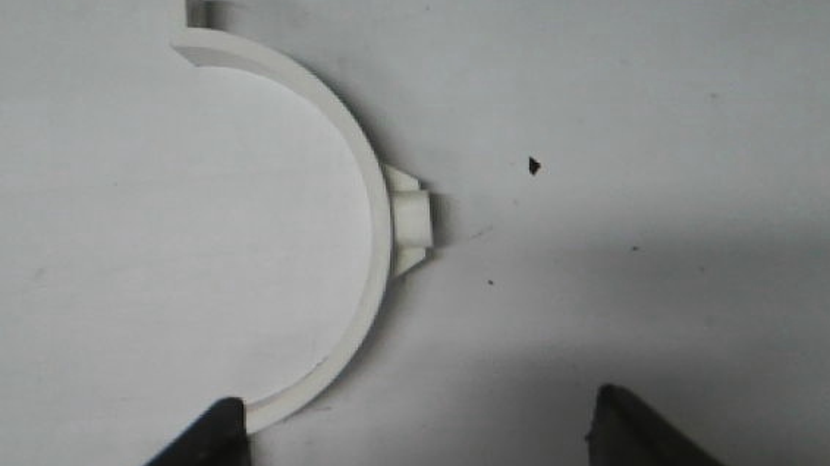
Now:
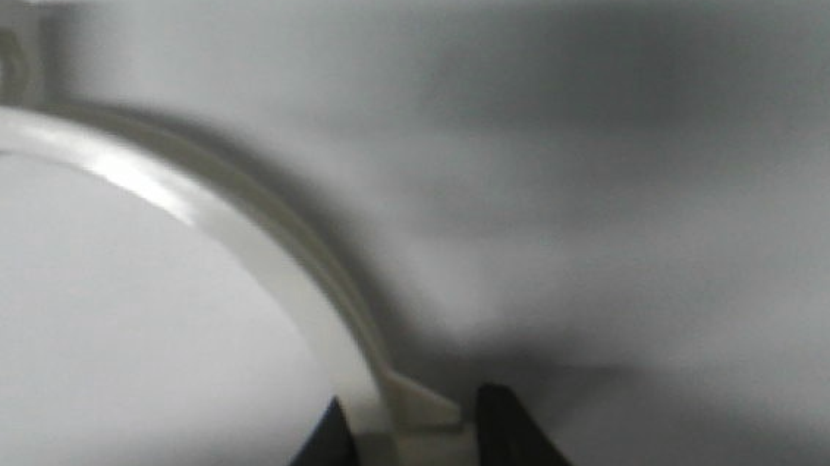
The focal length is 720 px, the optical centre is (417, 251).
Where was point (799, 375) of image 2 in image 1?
out of view
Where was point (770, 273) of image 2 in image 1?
out of view
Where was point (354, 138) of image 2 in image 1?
out of view
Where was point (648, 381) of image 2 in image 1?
out of view
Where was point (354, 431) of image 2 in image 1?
on the gripper
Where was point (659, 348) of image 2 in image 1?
out of view
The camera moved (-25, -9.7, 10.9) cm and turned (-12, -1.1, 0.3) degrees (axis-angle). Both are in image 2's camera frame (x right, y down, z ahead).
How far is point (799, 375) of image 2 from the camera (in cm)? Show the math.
Match in image 1: out of view, so can't triangulate
Depth ≈ 12.2 cm
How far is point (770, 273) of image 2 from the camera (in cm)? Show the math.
Match in image 1: out of view, so can't triangulate
Depth ≈ 11.9 cm
